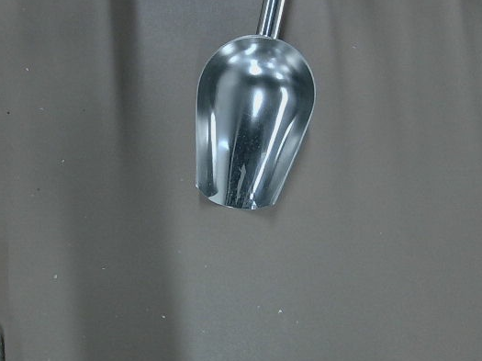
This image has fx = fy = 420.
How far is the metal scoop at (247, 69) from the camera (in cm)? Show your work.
Actual size ≈ 8.7 cm
Opposite edges: (204, 68), (311, 71)
Apparent size = √((311 - 204)² + (71 - 68)²) = 107 px
Depth = focal length × actual size / apparent size = 420 × 8.7 / 107 = 34.1 cm
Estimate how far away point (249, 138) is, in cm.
35.1
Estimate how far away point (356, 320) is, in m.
0.372
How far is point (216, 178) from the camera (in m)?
0.360
